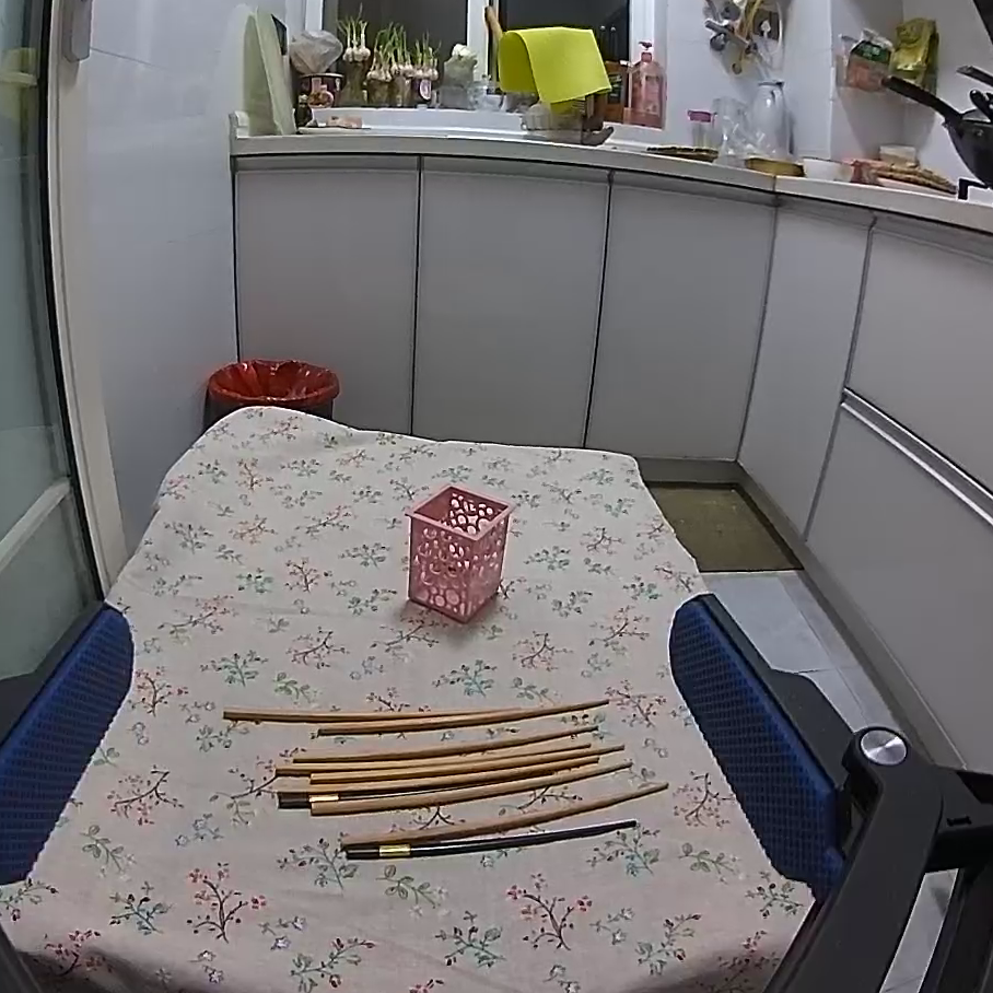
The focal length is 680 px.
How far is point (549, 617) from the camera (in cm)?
63.5
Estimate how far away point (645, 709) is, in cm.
50.6
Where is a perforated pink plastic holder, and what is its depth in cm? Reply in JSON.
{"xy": [460, 547], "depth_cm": 60.0}
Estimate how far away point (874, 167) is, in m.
1.324
